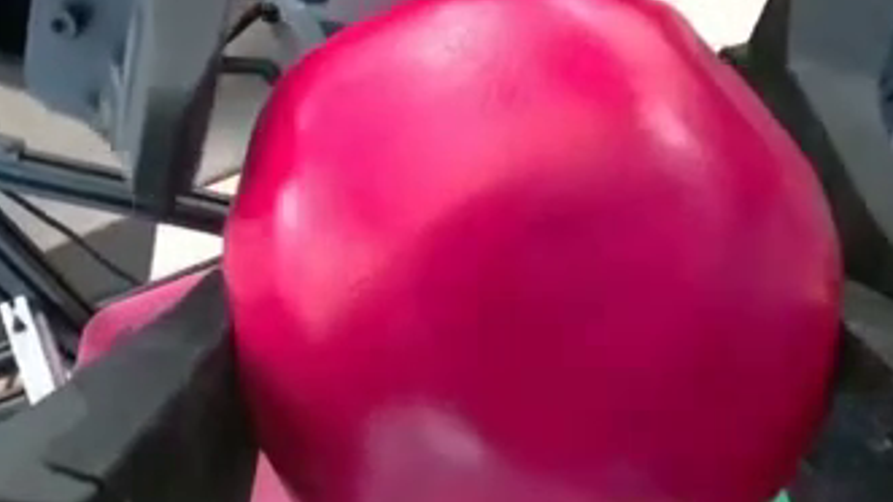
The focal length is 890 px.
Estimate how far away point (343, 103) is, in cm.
8.3
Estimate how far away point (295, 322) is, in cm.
8.0
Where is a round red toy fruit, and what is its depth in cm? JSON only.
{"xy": [532, 255], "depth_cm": 7.4}
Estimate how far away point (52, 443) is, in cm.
6.5
